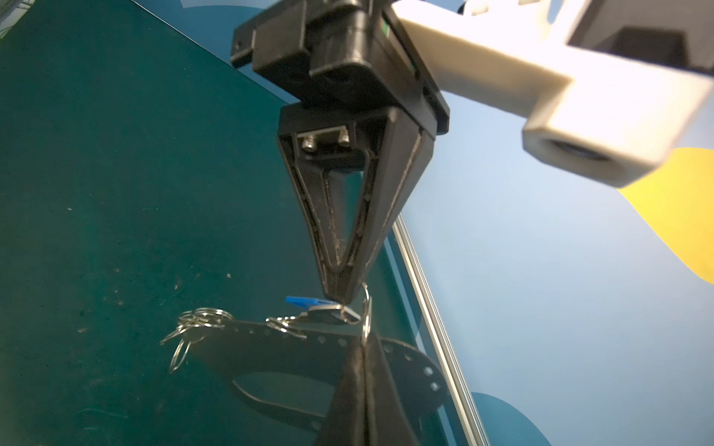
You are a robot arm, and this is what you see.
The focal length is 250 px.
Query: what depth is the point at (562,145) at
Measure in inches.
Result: Estimated at 3.2 in.
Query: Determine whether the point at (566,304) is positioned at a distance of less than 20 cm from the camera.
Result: No
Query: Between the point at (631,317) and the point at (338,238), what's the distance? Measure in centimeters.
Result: I'd say 56.8 cm.
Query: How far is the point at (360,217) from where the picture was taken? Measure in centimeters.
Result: The point at (360,217) sits about 11.1 cm away.
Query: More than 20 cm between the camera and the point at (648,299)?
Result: Yes
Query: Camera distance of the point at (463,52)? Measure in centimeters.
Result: The camera is 9.1 cm from the point at (463,52).
